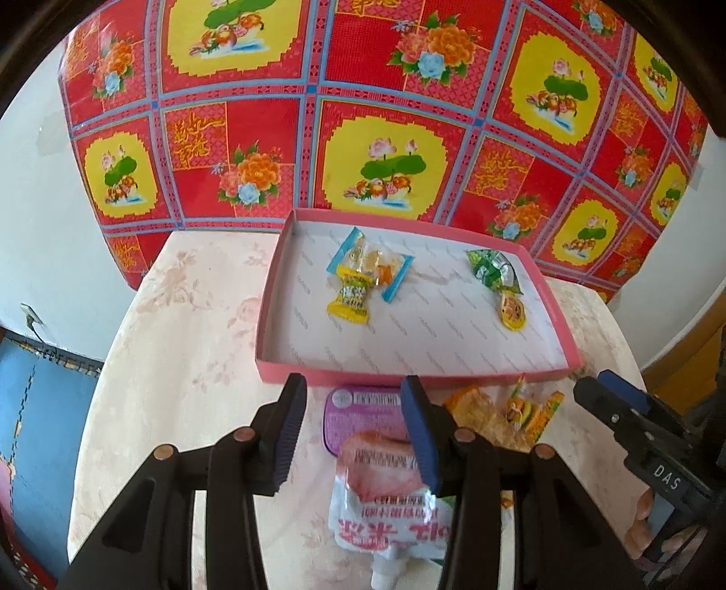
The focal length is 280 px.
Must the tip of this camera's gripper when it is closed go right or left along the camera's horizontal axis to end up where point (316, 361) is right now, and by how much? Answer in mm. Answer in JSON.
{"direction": "left", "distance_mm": 25}

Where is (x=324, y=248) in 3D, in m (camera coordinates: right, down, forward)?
(-0.028, -0.060, 0.272)

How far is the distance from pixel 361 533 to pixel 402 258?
0.217 meters

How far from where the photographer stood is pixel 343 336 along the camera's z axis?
21.4cm

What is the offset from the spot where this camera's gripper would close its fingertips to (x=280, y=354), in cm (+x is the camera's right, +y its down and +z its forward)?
(-5.1, -0.2, 6.5)

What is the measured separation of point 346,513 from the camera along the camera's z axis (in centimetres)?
11.1

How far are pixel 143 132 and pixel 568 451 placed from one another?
0.498 metres

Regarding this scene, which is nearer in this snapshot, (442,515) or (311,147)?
(442,515)

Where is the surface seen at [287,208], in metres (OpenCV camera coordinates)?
(-0.066, -0.103, 0.266)

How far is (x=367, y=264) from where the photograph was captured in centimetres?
24.1

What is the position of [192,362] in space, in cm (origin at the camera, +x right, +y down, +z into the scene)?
(-11.8, 4.0, 17.9)

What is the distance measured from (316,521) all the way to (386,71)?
1.052 ft

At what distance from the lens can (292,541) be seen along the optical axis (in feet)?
0.388

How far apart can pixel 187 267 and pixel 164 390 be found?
0.125m

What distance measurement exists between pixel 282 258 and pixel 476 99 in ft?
0.747

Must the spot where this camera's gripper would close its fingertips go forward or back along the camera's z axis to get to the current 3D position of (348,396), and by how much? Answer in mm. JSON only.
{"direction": "forward", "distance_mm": 37}

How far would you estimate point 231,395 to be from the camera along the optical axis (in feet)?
0.561

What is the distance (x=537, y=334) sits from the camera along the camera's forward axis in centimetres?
24.7

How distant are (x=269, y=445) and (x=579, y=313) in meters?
0.396

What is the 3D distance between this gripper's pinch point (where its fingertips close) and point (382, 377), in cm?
4.2

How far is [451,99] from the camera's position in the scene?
0.573 feet

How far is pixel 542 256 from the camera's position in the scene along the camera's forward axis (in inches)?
12.20

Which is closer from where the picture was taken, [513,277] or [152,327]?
[152,327]

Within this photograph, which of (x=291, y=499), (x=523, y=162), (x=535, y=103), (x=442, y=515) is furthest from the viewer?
(x=523, y=162)

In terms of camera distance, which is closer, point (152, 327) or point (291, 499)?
point (291, 499)

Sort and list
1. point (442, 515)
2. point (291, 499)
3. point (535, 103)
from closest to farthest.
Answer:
point (442, 515), point (291, 499), point (535, 103)

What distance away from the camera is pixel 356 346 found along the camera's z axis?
21.0 centimetres
